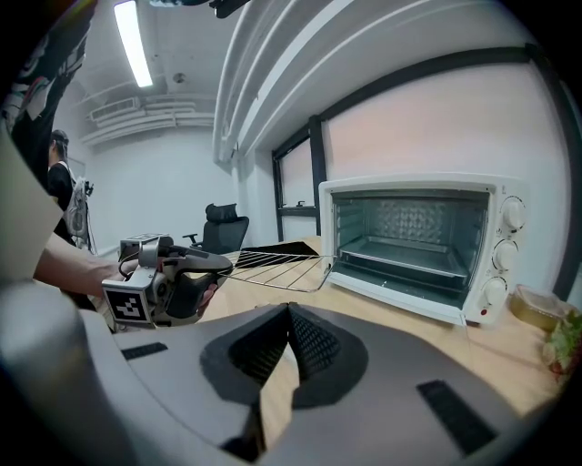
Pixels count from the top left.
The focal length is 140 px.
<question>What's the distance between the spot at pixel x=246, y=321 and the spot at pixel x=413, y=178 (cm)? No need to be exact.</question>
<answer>around 29 cm</answer>
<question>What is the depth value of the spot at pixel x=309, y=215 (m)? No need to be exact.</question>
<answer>around 1.39 m</answer>
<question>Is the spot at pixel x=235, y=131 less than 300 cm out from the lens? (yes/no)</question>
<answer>yes</answer>
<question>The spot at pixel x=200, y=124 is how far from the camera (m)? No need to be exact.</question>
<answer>around 1.77 m</answer>
